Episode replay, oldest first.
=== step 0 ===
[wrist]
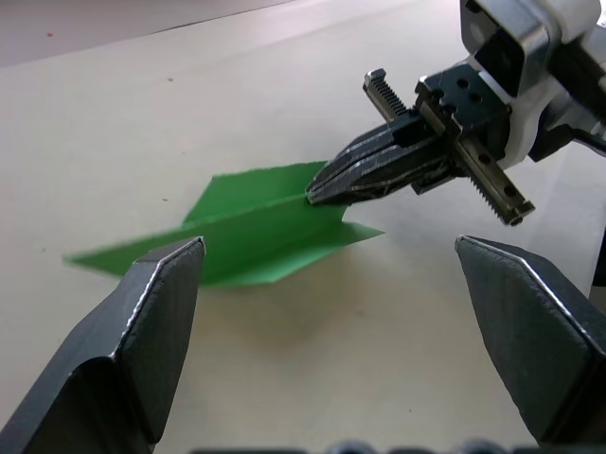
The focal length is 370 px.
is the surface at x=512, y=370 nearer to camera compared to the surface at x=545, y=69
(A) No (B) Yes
(B)
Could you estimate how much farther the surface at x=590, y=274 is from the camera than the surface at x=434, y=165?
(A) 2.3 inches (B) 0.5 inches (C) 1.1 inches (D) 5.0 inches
(A)
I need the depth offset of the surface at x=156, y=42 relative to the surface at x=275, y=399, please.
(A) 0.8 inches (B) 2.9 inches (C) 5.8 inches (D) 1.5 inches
(C)
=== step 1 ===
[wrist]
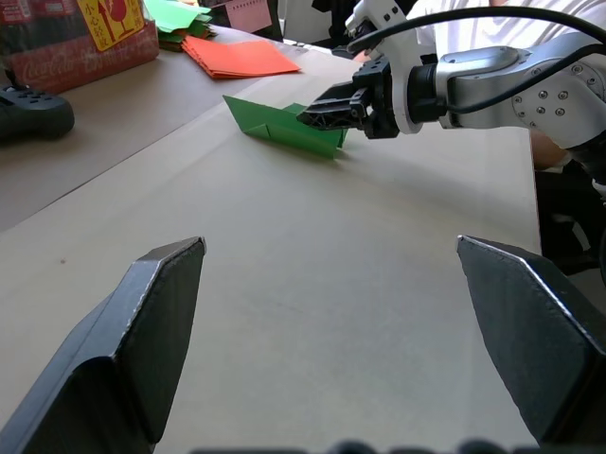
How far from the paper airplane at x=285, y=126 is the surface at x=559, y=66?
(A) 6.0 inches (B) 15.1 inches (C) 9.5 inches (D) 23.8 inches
(C)
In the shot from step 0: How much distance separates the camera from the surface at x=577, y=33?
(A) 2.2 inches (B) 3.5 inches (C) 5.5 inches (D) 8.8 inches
(C)
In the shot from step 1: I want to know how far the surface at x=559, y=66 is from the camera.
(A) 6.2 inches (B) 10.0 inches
(B)
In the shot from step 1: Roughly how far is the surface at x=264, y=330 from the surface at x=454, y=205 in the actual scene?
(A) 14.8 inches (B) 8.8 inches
(B)
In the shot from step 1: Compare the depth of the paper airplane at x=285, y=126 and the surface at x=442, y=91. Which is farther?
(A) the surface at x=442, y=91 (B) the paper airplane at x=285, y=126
(B)
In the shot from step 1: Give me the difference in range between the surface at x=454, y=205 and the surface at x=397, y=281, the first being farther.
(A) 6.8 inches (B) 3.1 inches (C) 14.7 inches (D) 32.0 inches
(B)
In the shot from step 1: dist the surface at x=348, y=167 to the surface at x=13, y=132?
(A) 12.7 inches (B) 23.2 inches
(A)
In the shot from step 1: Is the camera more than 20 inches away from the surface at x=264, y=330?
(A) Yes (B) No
(B)
